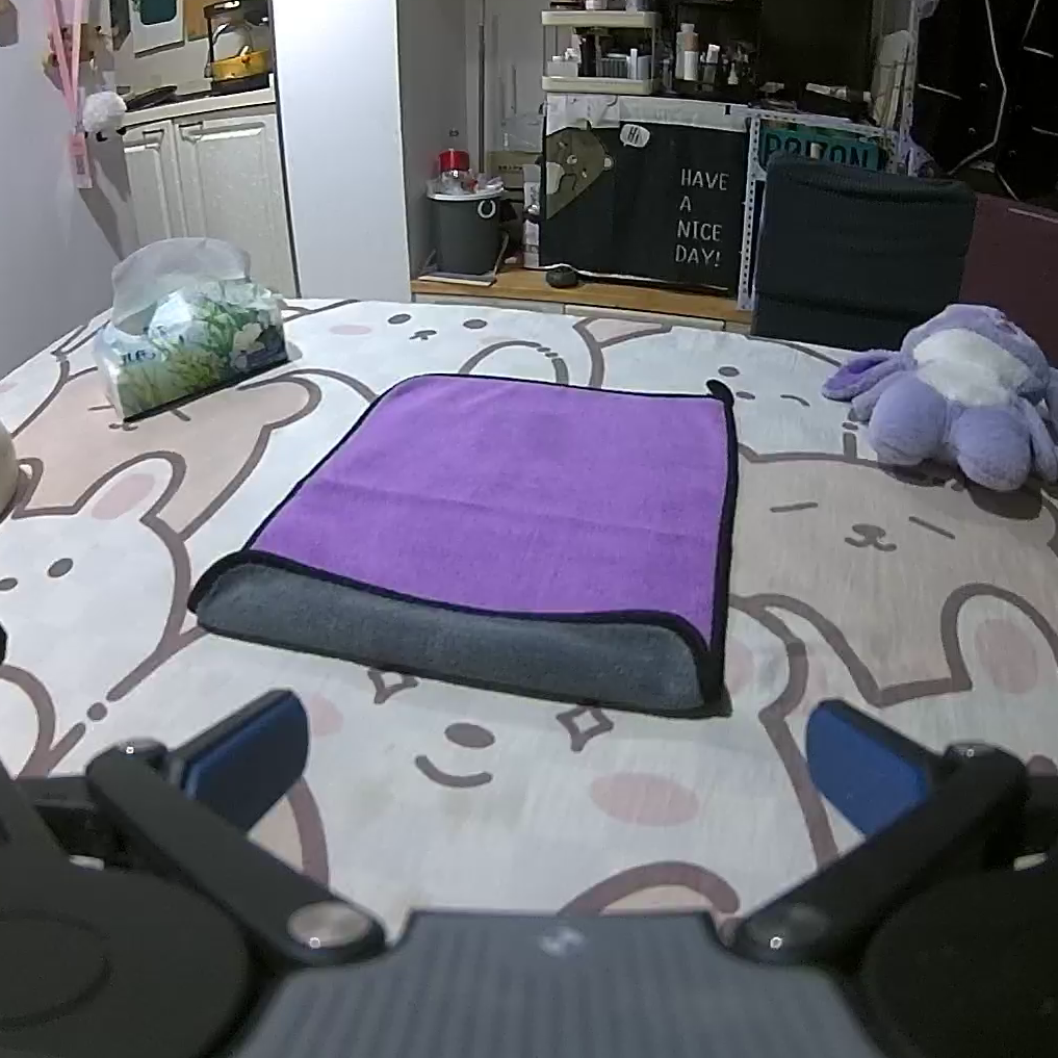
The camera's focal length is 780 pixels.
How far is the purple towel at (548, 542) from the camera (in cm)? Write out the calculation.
Real span ≈ 30.5 cm
Edges: (255, 529), (731, 551)
Span in pixels = √((731 − 255)² + (551 − 529)²) = 477 px
Depth = focal length × real span / span in pixels = 780 × 30.5 / 477 = 49.9 cm
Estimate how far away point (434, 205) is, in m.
2.268
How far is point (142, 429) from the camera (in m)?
0.604
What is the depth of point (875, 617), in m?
0.426
